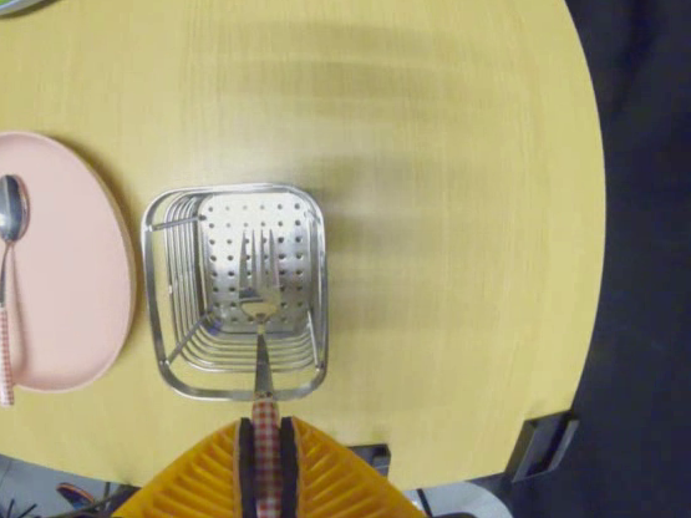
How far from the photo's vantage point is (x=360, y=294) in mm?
266

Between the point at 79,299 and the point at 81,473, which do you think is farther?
the point at 81,473

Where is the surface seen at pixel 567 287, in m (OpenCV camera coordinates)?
(0.184, 0.027, 0.293)

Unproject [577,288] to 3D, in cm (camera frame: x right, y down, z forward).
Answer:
(19.6, 2.8, 29.5)

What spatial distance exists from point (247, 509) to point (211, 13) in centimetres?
32.1

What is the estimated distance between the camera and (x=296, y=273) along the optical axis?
25.3cm

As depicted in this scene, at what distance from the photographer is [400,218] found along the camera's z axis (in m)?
0.264

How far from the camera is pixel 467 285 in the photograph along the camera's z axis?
0.277 meters

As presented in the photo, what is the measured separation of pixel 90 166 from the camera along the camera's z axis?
0.227 m

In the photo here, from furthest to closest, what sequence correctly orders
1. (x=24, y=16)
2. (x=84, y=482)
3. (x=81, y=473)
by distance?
(x=84, y=482) > (x=81, y=473) > (x=24, y=16)

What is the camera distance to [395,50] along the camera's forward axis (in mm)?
250

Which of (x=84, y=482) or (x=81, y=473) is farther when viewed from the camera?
(x=84, y=482)

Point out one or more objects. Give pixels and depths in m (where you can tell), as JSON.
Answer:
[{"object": "round wooden table", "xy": [410, 167], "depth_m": 0.261}, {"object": "fork", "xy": [262, 316]}, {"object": "pink plate", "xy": [74, 267], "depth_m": 0.233}, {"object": "wire cutlery holder", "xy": [173, 291]}, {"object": "spoon", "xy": [8, 209], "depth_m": 0.211}]

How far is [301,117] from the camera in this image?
0.809 ft

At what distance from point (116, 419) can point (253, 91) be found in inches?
11.83

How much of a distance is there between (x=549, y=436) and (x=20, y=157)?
51.5 centimetres

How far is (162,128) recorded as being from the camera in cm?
23.3

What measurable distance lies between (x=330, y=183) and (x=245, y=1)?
0.172 meters
